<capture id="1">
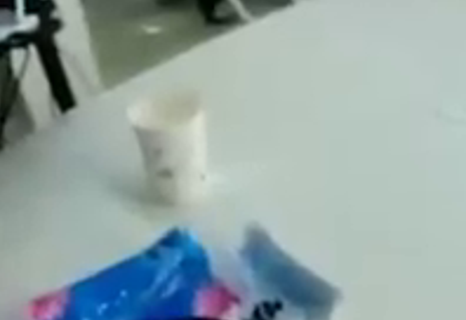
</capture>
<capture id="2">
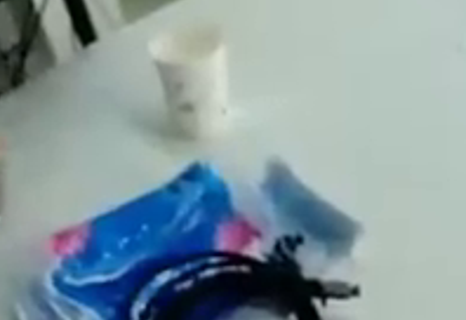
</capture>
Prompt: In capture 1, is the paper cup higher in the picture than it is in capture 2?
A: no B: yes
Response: A

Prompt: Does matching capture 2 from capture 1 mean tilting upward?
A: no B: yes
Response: A

